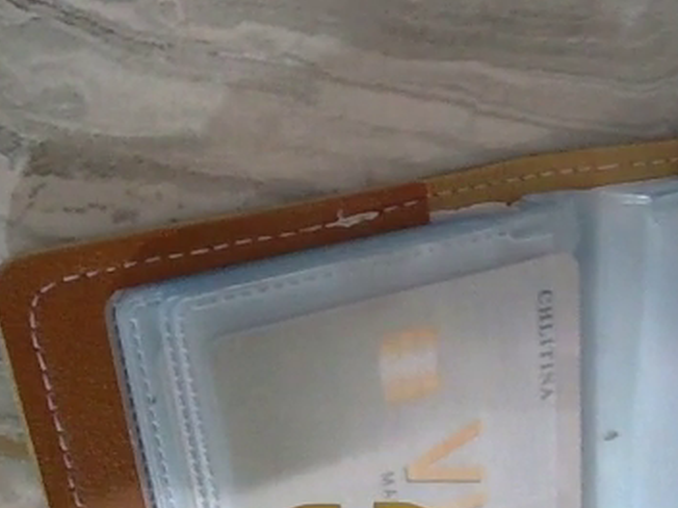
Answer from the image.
As far as I can tell, the spot at pixel (426, 447) is 11 cm from the camera.
In this image, the depth of the spot at pixel (644, 49) is roughly 12 cm.
A straight line from the spot at pixel (644, 49) to the spot at pixel (426, 447) would be 7 cm long.
Looking through the camera, the spot at pixel (522, 406) is about 11 cm away.
The distance from the camera to the spot at pixel (326, 322) comes out to 10 cm.
